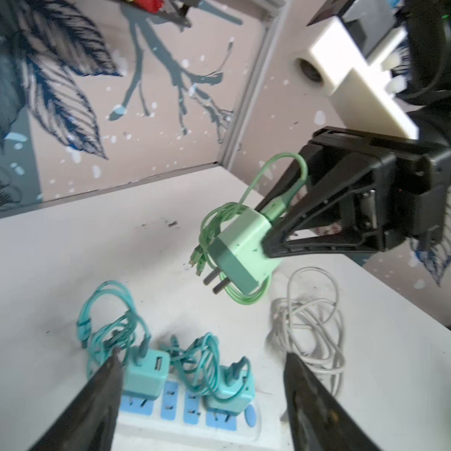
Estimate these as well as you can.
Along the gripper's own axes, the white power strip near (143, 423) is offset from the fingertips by 55 mm left, 187 mm down and 73 mm forward.
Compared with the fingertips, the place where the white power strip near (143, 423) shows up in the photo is lower.
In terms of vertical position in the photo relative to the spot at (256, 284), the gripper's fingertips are further down.
